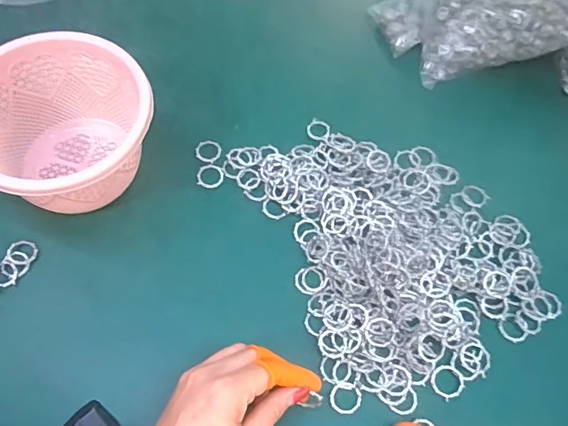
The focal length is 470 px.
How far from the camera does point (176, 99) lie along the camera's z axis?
0.476 metres

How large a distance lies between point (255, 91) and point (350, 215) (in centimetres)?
16.7

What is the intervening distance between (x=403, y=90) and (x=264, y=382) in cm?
34.7

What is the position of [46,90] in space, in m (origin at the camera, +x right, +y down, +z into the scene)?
(-0.212, -0.109, 0.415)

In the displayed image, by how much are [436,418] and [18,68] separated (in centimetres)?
43.9

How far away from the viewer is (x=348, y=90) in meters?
0.504

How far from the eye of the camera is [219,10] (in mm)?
540

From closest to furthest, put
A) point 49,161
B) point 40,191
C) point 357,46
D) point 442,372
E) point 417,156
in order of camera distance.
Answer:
1. point 40,191
2. point 442,372
3. point 49,161
4. point 417,156
5. point 357,46

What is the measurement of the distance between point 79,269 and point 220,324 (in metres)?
0.130

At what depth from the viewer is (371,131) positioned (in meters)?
0.482

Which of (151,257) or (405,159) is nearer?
(151,257)

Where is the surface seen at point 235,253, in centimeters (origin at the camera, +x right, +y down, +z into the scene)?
(-4.3, 3.6, 40.5)

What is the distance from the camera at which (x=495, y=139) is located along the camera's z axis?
493 millimetres

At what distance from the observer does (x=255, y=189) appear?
43.2 cm

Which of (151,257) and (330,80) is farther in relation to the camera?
(330,80)

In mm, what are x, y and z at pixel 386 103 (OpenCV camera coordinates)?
(101, -109, 502)

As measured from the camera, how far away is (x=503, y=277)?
15.83 inches

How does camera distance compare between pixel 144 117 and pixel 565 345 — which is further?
pixel 565 345

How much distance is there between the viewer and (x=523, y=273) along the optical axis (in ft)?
1.351

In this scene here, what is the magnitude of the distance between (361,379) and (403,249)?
0.363 feet

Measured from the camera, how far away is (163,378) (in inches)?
13.81

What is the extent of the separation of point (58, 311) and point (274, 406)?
194 millimetres

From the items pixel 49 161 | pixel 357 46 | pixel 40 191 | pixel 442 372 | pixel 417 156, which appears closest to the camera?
pixel 40 191
